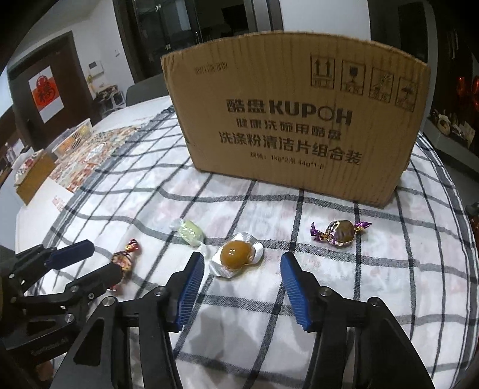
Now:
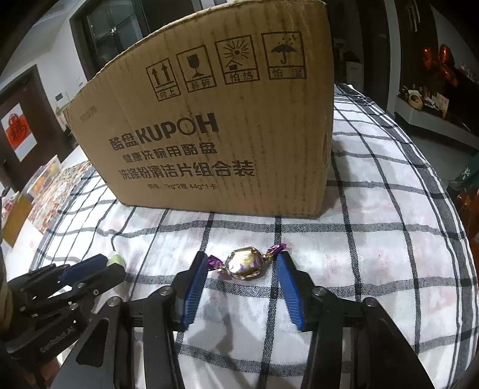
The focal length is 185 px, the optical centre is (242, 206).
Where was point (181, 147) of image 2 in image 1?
[311, 127]
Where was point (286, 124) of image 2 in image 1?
[393, 135]
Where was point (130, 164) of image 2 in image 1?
[242, 128]
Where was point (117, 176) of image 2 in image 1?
[211, 139]
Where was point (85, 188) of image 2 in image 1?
[133, 151]
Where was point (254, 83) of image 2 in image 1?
[385, 103]
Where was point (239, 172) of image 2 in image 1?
[349, 160]
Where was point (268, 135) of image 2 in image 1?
[380, 139]
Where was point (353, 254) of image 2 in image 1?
[406, 238]
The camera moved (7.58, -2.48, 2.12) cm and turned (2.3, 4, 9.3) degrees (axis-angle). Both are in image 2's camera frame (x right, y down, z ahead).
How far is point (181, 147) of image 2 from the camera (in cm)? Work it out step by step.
In image 1: (311, 127)
Lens distortion: too large to triangulate
Estimated depth: about 11.4 cm
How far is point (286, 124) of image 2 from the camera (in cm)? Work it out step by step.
In image 1: (393, 135)
Lens distortion: too large to triangulate
Estimated depth: about 8.7 cm
